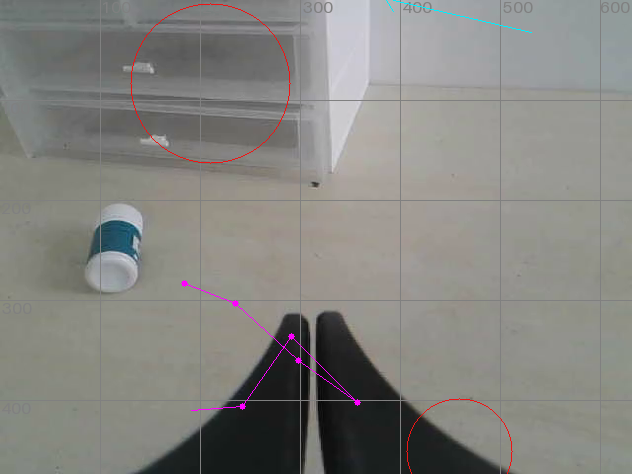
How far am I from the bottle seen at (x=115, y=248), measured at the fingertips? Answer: 28.2 cm.
